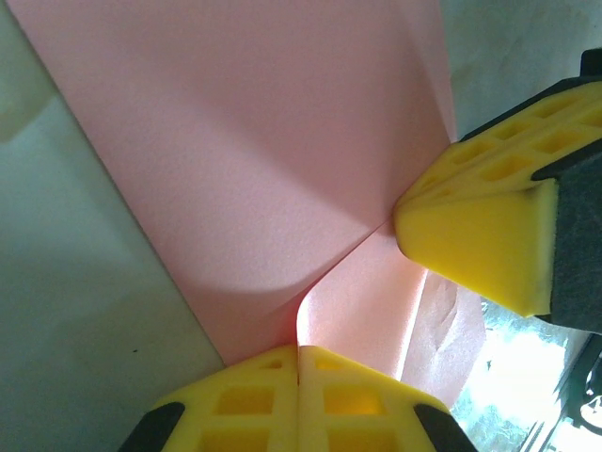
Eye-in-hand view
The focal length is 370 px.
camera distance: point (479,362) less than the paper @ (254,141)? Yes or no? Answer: no
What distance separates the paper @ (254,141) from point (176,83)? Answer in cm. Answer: 1.8 centimeters
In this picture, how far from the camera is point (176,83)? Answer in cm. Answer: 6.3 centimeters
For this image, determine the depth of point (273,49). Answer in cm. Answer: 7.3 centimeters
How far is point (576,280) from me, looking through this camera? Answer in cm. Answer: 7.9 centimeters
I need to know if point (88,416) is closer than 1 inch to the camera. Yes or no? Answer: no
